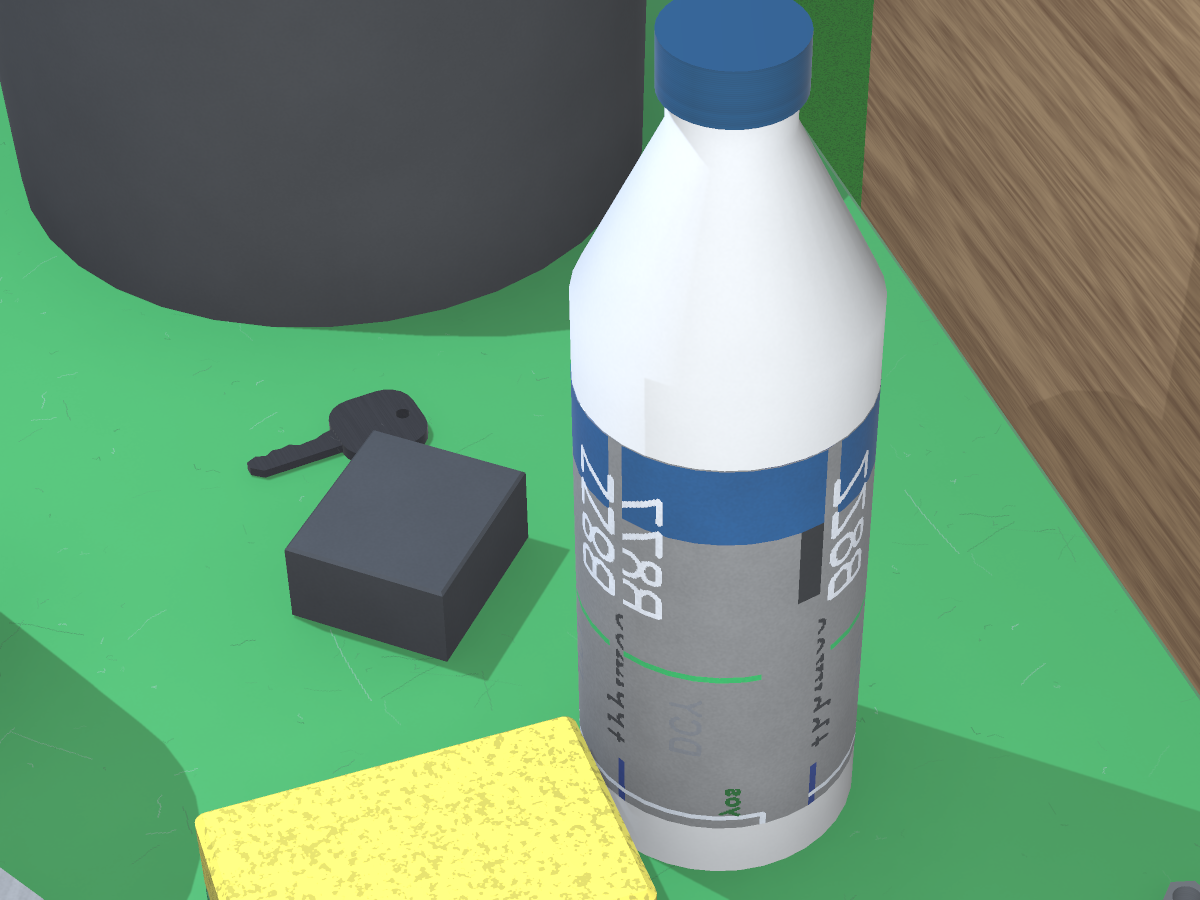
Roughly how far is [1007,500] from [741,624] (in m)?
0.167

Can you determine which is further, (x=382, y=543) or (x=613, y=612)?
(x=382, y=543)

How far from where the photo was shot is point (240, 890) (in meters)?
0.583

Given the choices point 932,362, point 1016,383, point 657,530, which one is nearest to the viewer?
point 657,530

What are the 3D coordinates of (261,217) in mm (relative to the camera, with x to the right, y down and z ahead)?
(-94, -64, 749)

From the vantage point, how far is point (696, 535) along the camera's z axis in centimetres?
55.4

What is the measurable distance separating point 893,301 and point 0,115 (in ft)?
0.958

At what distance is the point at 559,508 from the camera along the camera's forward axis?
716mm

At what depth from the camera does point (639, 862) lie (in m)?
0.588

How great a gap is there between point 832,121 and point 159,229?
5.759ft

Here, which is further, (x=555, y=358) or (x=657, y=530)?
(x=555, y=358)

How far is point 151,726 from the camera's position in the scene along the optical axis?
659 mm

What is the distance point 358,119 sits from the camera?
28.66 inches

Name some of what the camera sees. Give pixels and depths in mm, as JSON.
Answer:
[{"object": "bottle", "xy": [725, 455], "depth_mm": 539}]

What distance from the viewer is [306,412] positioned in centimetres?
74.7

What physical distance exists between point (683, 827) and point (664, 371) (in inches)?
5.21

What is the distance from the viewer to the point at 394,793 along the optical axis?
0.603 metres

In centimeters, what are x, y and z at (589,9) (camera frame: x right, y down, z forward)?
(-0.3, -12.2, 75.3)
